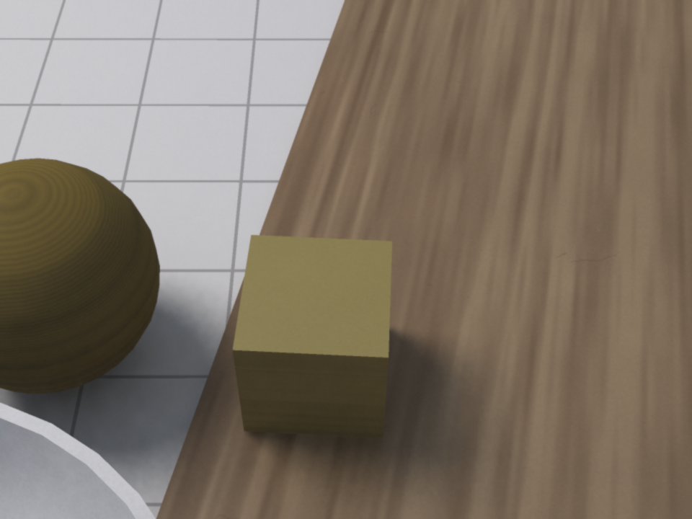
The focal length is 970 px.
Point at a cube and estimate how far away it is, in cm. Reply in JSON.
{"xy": [314, 336], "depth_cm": 21.5}
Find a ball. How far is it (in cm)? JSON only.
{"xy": [69, 275], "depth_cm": 21.1}
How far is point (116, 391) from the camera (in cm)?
24.8
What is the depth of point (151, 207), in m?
0.291
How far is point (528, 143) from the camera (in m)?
0.307
